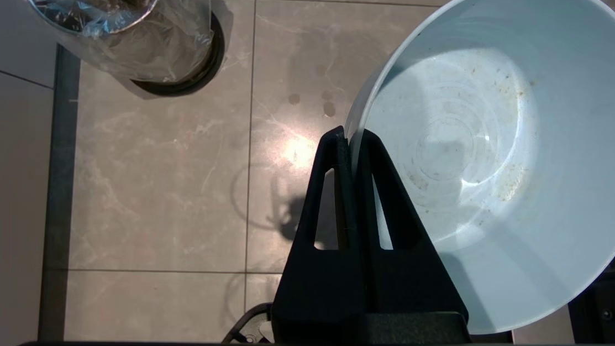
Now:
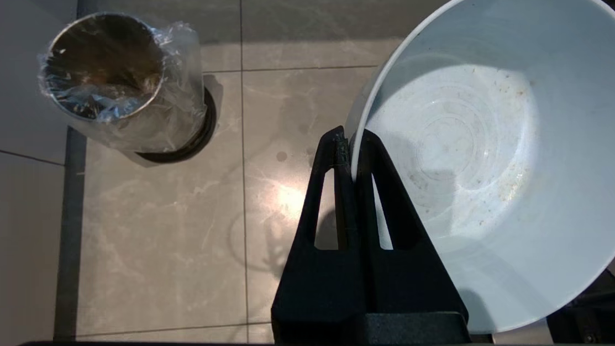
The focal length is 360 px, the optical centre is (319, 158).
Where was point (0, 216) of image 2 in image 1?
out of view
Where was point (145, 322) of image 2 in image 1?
[139, 262]
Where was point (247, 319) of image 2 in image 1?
[246, 267]
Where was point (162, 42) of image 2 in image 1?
out of view
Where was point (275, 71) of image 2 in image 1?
[293, 1]
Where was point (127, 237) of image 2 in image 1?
[123, 173]
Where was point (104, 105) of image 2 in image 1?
[91, 17]
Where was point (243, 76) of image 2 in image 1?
[257, 4]
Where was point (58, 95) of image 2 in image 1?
out of view
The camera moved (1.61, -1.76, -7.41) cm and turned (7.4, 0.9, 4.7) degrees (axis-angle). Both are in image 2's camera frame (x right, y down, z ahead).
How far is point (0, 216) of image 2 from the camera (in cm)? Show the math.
Same point in image 1: out of view, so can't triangulate
Estimated depth ≈ 57.1 cm
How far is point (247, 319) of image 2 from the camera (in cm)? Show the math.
Same point in image 1: (246, 267)
Lens distortion: small
With the camera's turn undone = (246, 267) rotated by (-7.4, -0.9, -4.7) degrees = (248, 327)
Parallax in y = 327 - 319 = 8 px, too small to triangulate
Estimated depth ≈ 79.6 cm
